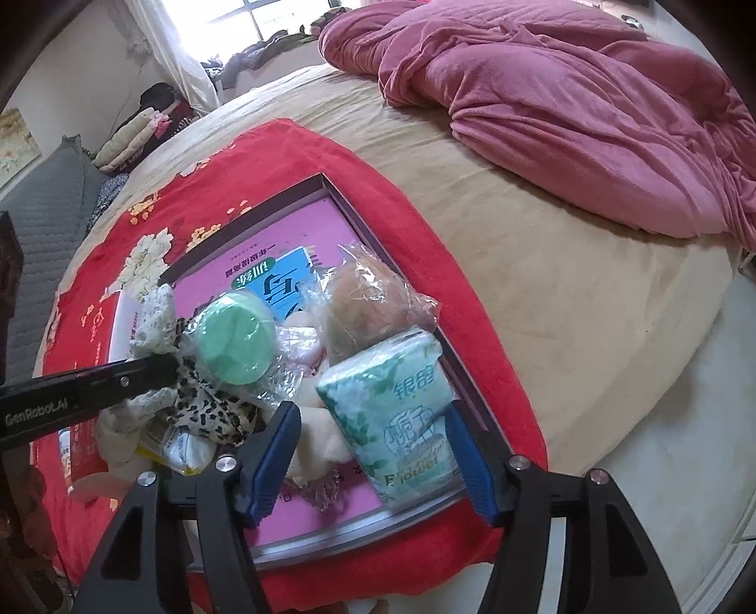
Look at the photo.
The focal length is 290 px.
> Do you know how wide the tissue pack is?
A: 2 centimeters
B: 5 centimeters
B
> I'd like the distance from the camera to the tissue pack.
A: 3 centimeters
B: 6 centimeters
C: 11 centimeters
C
